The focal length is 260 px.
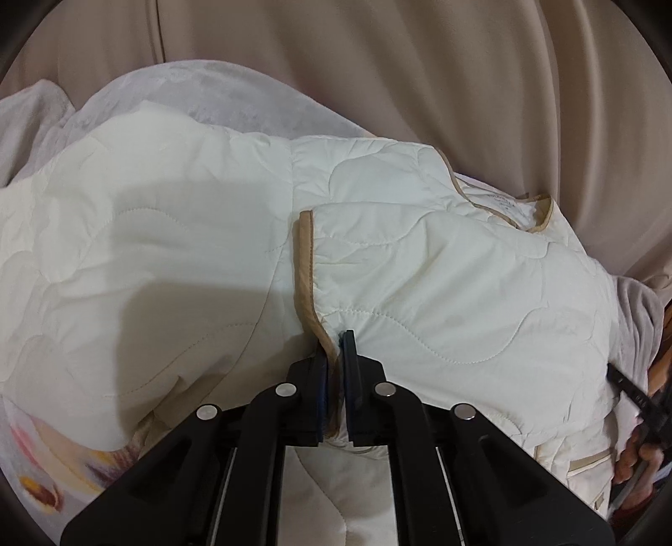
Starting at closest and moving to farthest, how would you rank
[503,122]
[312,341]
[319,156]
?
[312,341] → [319,156] → [503,122]

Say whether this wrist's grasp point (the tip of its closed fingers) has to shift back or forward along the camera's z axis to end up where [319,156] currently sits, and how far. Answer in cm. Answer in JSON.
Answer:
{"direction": "forward", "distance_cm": 4.8}

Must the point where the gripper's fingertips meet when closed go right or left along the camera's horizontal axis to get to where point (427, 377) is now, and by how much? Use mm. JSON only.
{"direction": "right", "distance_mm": 45}

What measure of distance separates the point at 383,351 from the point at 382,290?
0.104ft

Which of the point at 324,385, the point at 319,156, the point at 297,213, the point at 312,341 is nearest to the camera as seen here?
the point at 324,385

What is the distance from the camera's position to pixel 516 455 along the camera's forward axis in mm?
42

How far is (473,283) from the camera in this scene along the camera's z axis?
0.472ft

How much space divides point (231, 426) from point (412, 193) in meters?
0.18

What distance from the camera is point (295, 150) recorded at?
0.18 metres

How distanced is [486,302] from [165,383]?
18.0 centimetres

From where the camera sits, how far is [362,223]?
0.15 metres

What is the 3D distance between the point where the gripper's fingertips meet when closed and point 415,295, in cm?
4.8

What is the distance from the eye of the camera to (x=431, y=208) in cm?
17.6

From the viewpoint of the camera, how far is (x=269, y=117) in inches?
7.91

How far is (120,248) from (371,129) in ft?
0.90

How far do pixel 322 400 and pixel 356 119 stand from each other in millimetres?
283

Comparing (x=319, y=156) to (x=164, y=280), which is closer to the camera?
(x=164, y=280)

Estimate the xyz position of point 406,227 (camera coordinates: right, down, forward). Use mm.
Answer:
(43, -28, 153)

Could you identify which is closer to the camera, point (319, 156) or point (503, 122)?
point (319, 156)

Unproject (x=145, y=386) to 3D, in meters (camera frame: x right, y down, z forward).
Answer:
(-0.085, 0.050, 0.083)

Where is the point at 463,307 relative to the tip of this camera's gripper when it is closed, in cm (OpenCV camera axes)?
(7.4, -1.5, 0.5)

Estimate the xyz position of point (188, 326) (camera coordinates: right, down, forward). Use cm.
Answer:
(-6.3, 2.3, 9.7)

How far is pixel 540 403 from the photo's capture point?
0.12m

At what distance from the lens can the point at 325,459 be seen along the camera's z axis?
0.09m

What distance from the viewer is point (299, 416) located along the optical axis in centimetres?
6.8

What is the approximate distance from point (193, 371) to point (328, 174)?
145 mm

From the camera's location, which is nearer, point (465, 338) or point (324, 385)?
point (324, 385)
